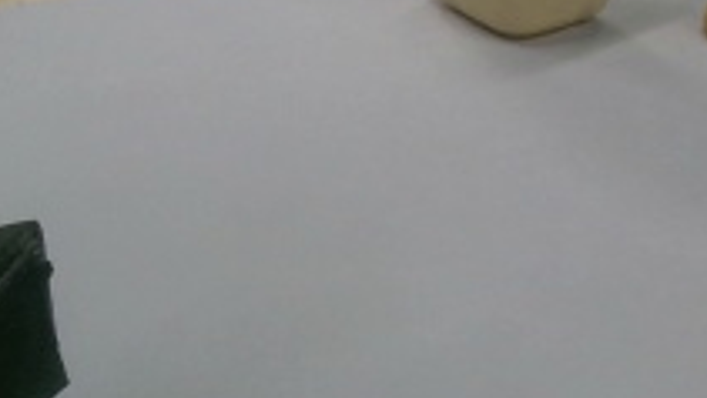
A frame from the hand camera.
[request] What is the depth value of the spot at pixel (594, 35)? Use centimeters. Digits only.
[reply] 40.7
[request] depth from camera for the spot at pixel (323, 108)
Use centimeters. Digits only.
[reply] 32.9
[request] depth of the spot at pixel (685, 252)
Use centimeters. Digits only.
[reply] 26.5
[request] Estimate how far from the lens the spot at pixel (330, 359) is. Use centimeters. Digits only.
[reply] 21.6
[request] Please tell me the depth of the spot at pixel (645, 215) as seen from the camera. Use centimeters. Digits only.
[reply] 28.0
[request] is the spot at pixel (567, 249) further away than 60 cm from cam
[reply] no
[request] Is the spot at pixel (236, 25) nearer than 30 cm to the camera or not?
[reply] no
